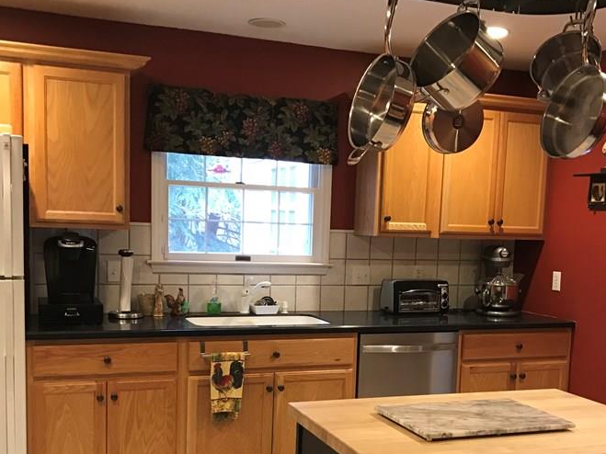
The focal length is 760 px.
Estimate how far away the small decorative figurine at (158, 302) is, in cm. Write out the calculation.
Endpoints: (159, 282), (156, 318)
True size ≈ 18.8 cm
Apparent size = √((159 - 156)² + (318 - 282)²) = 36 px
Depth = focal length · true size / apparent size = 760 · 18.8 / 36 = 396.9 cm
